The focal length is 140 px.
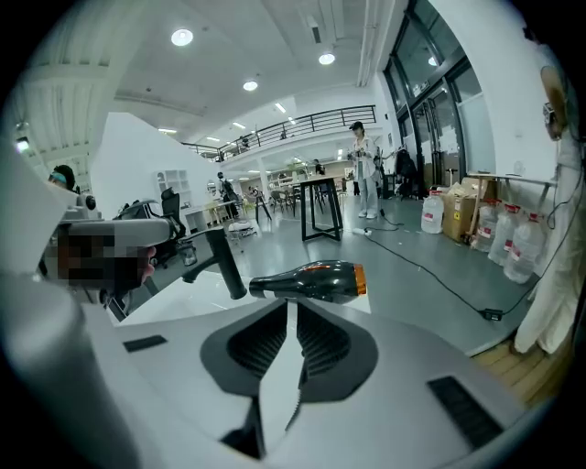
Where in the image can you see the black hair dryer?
[311, 280]

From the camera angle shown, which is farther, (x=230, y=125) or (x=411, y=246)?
(x=230, y=125)

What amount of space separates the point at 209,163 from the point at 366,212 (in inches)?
211.39

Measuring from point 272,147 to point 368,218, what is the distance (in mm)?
5079

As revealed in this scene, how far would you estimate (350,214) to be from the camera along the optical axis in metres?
2.554

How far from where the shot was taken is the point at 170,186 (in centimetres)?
271.7

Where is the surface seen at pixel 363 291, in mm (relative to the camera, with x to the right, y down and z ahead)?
(119, 109, 202)

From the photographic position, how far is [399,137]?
10.621 ft

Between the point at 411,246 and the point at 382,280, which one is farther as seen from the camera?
the point at 411,246

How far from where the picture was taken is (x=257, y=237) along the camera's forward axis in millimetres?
2154

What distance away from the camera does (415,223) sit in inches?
64.32

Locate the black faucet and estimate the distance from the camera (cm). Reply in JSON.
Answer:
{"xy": [225, 260], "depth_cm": 27.1}

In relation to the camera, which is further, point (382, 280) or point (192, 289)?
point (382, 280)

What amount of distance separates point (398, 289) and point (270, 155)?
21.246 feet

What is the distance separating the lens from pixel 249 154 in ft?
18.192

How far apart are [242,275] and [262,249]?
51.6 cm

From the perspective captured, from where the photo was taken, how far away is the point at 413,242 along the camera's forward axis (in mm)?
1191

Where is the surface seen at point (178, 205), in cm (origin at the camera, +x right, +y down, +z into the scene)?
(-179.9, -33.8, 172.9)

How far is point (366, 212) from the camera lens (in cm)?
227.8
